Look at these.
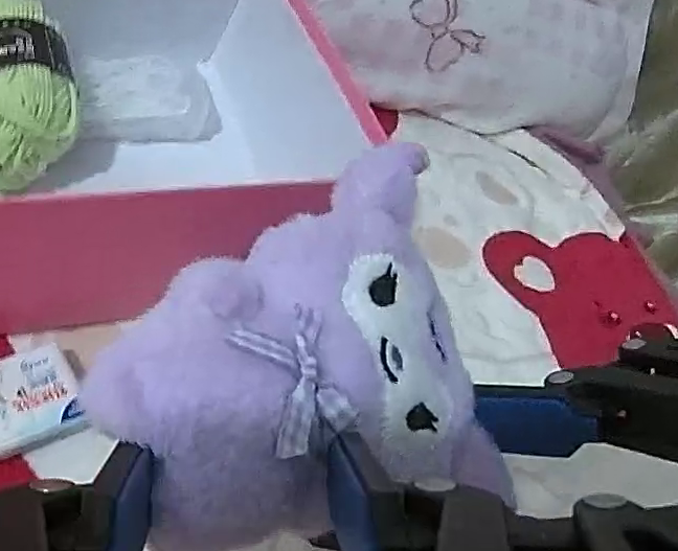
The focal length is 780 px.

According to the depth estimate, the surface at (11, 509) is nine centimetres from the camera.
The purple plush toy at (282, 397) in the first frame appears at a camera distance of fifteen centimetres.
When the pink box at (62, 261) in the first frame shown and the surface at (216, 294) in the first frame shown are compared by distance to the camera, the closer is the surface at (216, 294) in the first frame shown.
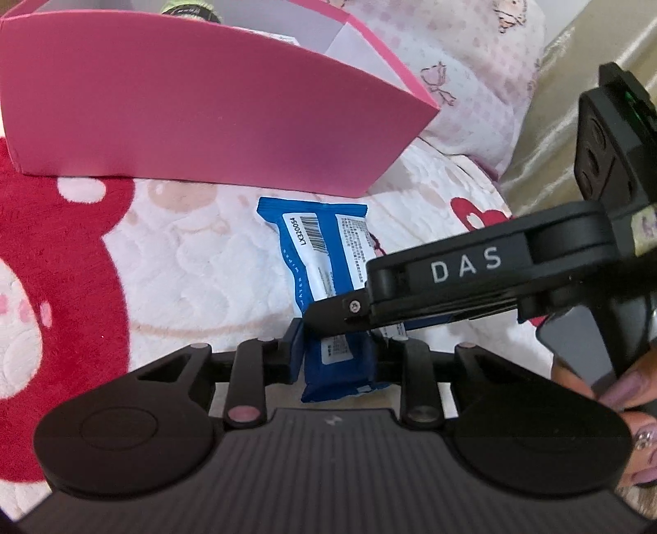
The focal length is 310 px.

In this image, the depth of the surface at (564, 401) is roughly five centimetres.
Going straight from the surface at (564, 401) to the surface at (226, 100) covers nineteen centimetres.
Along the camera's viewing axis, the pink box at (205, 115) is fifteen centimetres out.
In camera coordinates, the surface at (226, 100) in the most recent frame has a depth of fourteen centimetres.
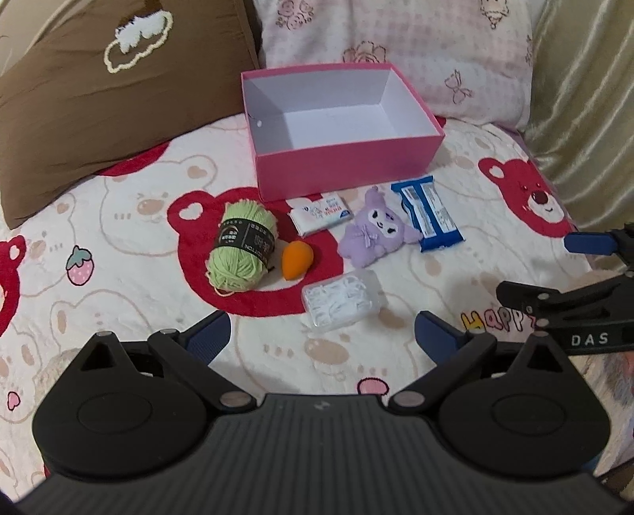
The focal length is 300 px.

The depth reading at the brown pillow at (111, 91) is thirty-eight centimetres.
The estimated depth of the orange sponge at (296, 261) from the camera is thirty-eight centimetres.
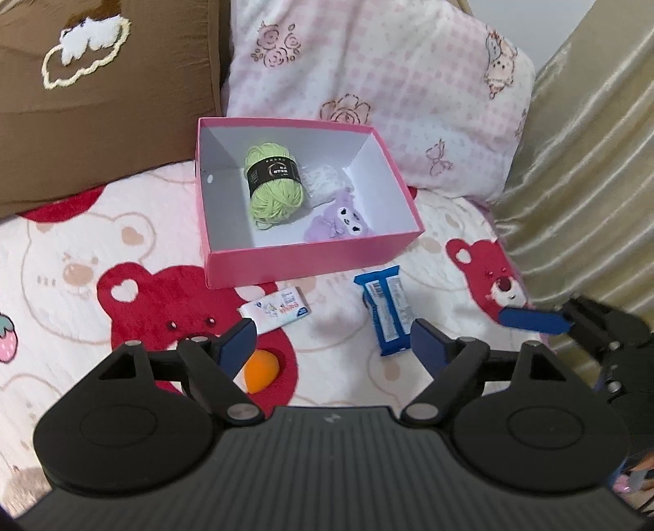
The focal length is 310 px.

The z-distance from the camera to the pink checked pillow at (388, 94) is forty-seven centimetres.
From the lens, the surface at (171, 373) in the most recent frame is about nine centimetres away.
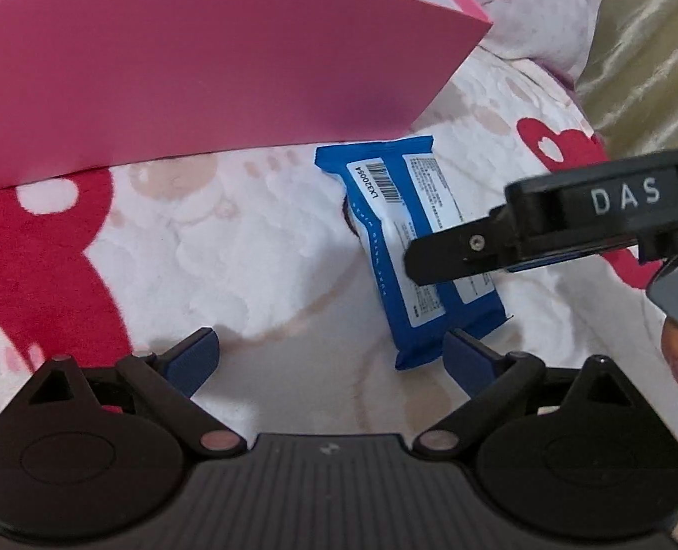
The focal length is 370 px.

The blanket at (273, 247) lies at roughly nineteen centimetres from the camera.
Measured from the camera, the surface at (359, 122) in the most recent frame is twenty-one centimetres away.
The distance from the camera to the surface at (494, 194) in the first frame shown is sixty-one centimetres.
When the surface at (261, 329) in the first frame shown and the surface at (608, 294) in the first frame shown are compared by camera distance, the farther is the surface at (608, 294) in the first frame shown.
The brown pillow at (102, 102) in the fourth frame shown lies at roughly twenty-nine centimetres from the camera.
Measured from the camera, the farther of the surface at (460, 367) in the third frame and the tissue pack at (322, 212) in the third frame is the tissue pack at (322, 212) in the third frame.
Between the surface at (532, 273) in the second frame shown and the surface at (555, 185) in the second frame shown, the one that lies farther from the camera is the surface at (555, 185) in the second frame shown.
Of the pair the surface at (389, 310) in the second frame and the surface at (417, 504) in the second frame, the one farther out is the surface at (389, 310) in the second frame.
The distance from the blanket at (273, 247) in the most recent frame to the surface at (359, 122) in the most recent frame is nine centimetres.
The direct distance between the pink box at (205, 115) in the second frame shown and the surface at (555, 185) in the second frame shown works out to eighty-six centimetres.
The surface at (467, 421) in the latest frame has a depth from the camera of seven centimetres.
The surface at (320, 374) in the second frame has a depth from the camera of fifteen centimetres.
